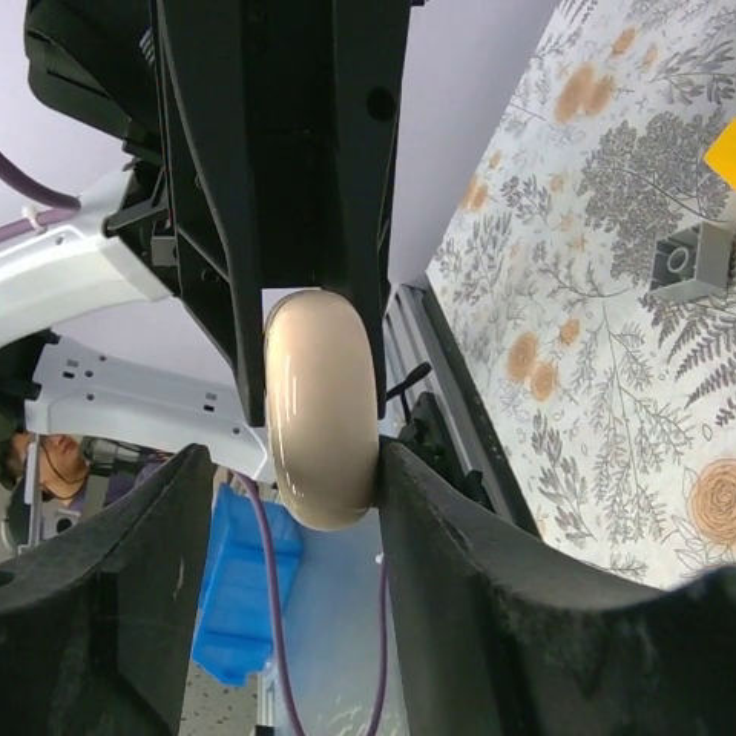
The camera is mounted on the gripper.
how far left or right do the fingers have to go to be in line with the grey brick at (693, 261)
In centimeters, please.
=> 20.3 cm to the right
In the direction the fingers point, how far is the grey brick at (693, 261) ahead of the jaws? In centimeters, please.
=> 17.8 cm
